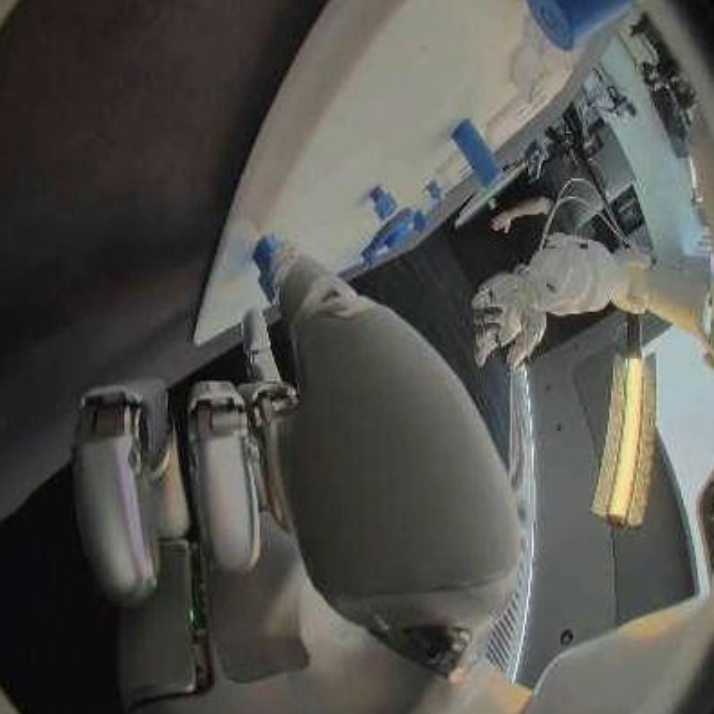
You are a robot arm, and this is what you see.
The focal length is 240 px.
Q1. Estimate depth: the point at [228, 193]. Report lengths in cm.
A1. 8.3 cm

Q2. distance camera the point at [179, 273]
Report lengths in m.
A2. 0.096 m

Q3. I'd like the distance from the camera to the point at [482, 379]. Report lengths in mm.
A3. 1853 mm

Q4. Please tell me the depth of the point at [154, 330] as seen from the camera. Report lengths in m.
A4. 0.112 m

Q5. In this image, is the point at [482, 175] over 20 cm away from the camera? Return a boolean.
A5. false

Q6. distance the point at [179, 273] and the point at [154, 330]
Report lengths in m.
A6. 0.042 m

